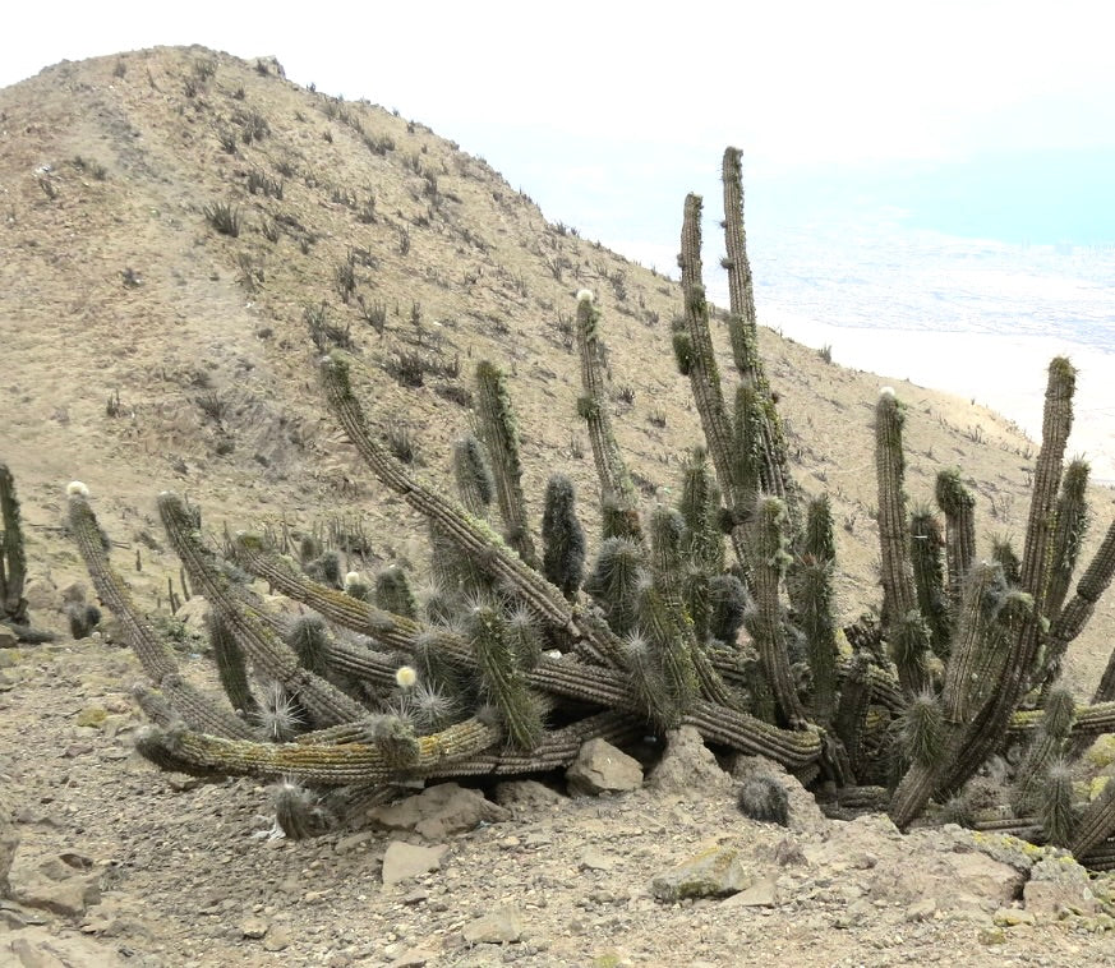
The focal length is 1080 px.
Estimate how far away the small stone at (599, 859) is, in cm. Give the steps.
Edges: (580, 856), (614, 865)
Physical span ~ 18.0 cm
Span in the image = sqrt((614 - 580)**2 + (865 - 856)**2) = 35 px
Distance from the camera = focal length * physical span / span in the image = 1080 * 18.0 / 35 = 555.4 cm
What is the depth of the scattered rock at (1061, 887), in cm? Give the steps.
Edges: (1022, 900), (1099, 900)
Physical span ~ 34.7 cm
Span in the image = 1099 - 1022 = 77 px
Distance from the camera = focal length * physical span / span in the image = 1080 * 34.7 / 77 = 486.7 cm
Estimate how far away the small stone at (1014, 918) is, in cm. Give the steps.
Edges: (993, 917), (1035, 917)
Physical span ~ 17.7 cm
Span in the image = 1035 - 993 = 42 px
Distance from the camera = focal length * physical span / span in the image = 1080 * 17.7 / 42 = 455.1 cm
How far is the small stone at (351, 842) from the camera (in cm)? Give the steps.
Edges: (333, 848), (373, 836)
Physical span ~ 22.9 cm
Span in the image = sqrt((373 - 333)**2 + (848 - 836)**2) = 42 px
Distance from the camera = focal length * physical span / span in the image = 1080 * 22.9 / 42 = 588.9 cm
